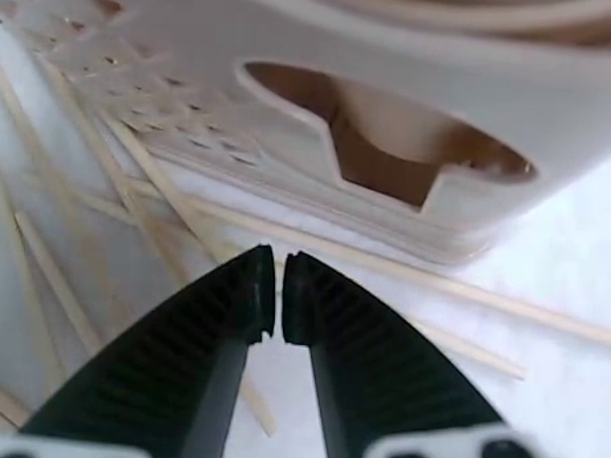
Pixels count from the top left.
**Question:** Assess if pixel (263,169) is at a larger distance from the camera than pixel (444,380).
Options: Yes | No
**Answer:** Yes

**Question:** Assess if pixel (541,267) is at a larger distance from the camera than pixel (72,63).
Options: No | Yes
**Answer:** Yes

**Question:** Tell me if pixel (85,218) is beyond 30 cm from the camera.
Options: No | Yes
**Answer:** No

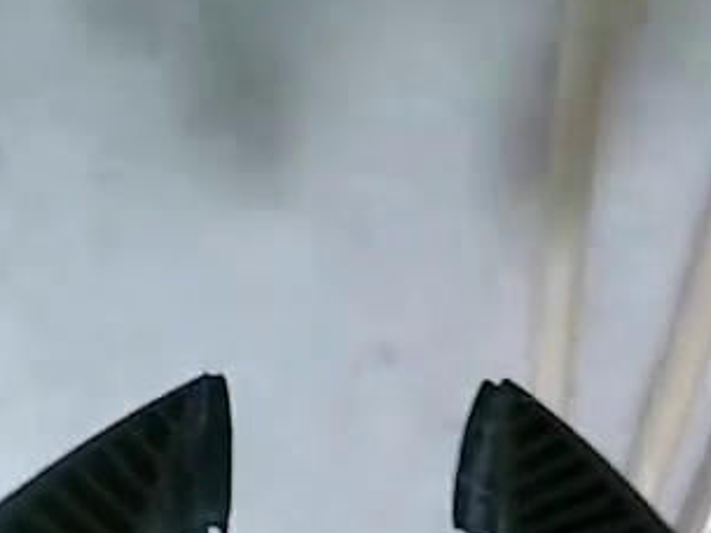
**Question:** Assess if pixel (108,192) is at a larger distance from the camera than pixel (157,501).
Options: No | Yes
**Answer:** Yes

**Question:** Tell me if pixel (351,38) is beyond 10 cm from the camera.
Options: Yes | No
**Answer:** Yes

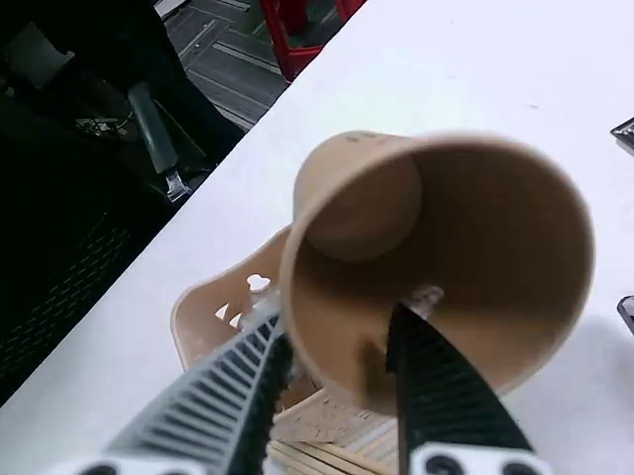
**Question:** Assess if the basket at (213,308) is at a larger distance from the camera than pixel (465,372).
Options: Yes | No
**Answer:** Yes

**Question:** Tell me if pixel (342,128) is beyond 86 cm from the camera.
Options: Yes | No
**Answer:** No

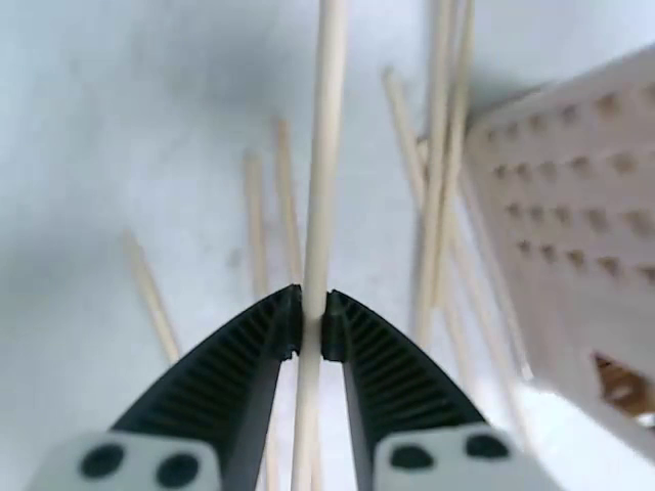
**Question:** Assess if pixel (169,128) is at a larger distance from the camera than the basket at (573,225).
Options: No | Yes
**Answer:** Yes

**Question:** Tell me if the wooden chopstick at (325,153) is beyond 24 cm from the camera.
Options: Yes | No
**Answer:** No

